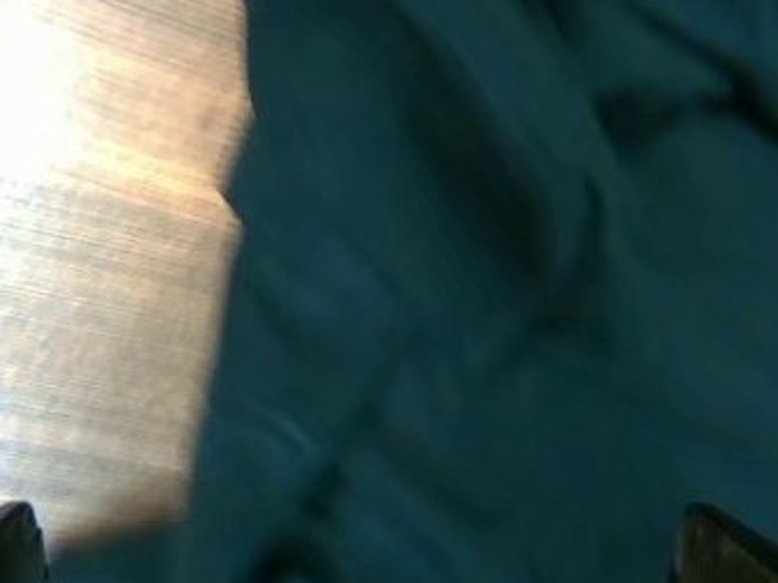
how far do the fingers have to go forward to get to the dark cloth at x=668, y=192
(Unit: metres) 0.163
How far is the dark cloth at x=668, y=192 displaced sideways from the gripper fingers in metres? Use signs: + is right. 0.101
